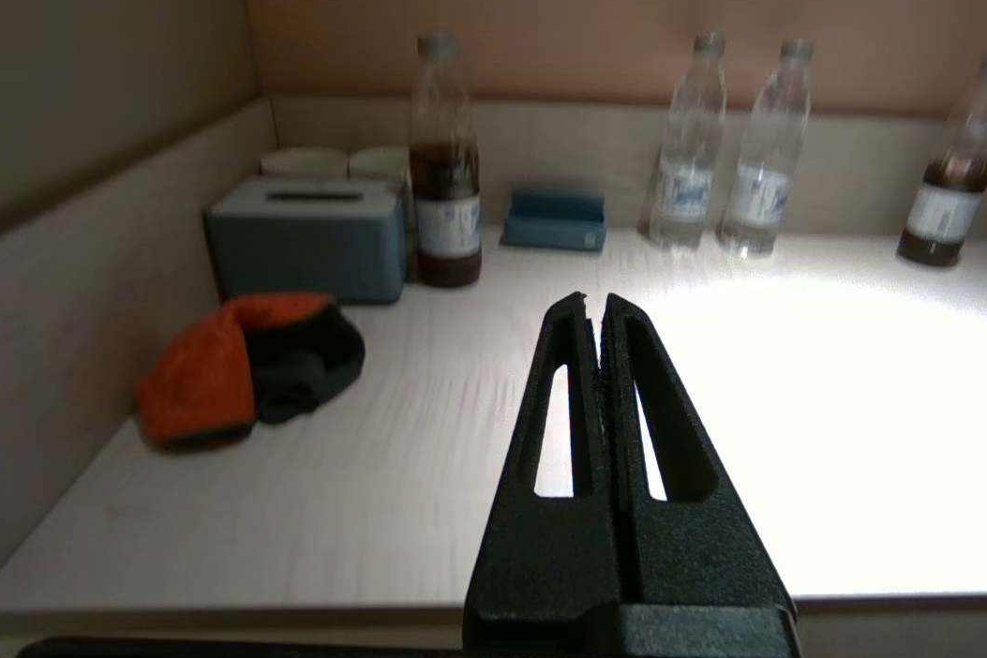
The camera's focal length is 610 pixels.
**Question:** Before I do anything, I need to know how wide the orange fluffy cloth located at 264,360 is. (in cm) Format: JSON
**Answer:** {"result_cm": 8.3}

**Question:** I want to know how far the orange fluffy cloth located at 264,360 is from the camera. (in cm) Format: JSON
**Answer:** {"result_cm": 43.3}

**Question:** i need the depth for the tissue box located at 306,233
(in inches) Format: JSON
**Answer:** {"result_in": 20.5}

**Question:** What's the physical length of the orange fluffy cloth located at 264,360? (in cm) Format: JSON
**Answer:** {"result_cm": 15.3}

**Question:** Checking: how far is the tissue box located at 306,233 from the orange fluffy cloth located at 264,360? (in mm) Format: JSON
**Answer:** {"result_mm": 138}

